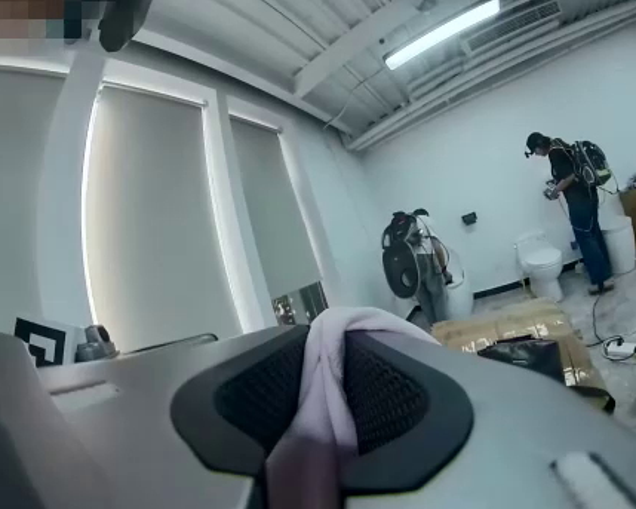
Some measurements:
Tell me the distance from the camera to point (358, 232). (in m) Round it.
2.3 metres
Work out how far point (356, 152) is from the camera's viewpoint. (in m) Round it.
2.9 metres
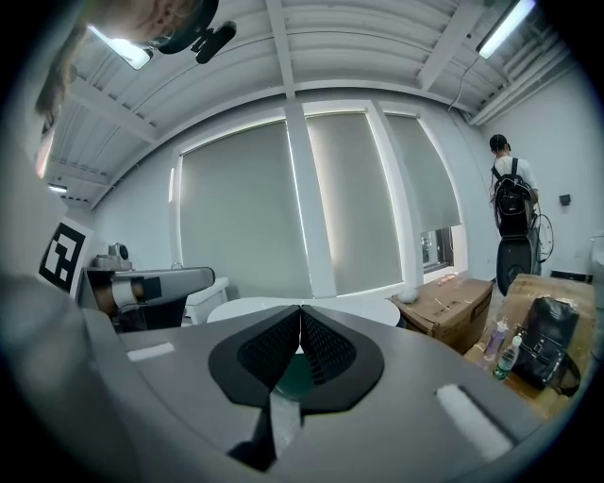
Tell me the distance from the camera to point (340, 160). (in m) Round it.
1.3 metres
Work out how far point (354, 306) is from the camera's viewpoint. (in m) Round it.
1.1 metres
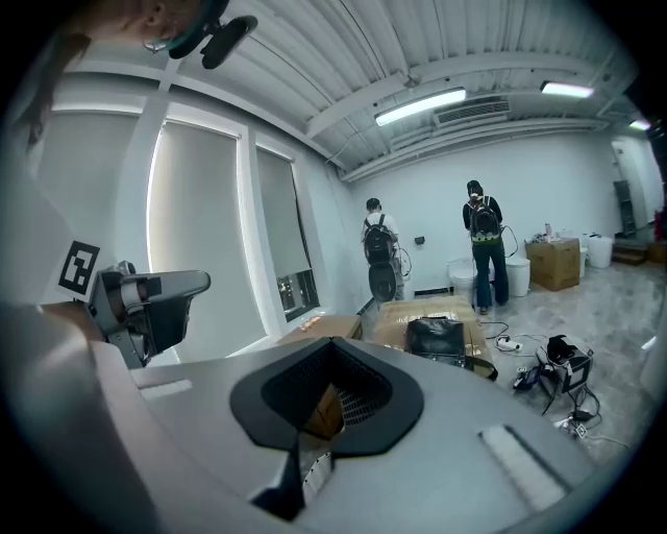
Tell me the distance from the camera to point (206, 162). (in m) Round it.
1.0 metres
Work out how far point (401, 302) is from the camera's viewpoint. (in m) Round it.
0.9 metres
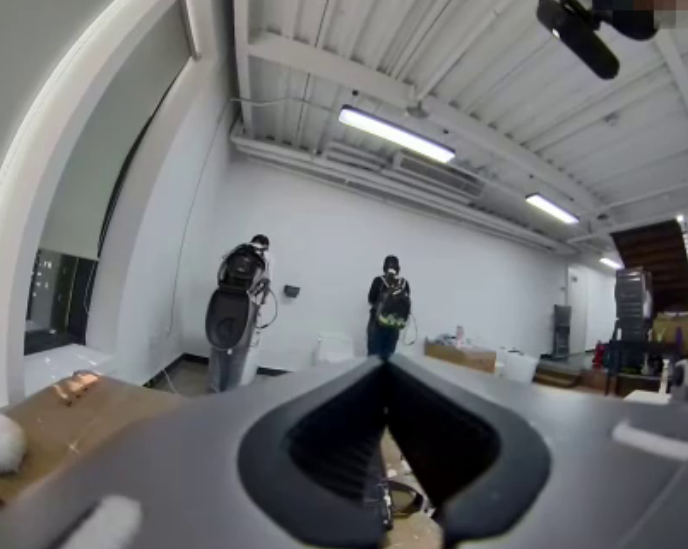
Tell me the distance from the camera to point (310, 188). (in m) Round it.
3.0 metres
Work out how far point (413, 250) is from the camera's viewpoint. (in m) Round it.
3.2 metres
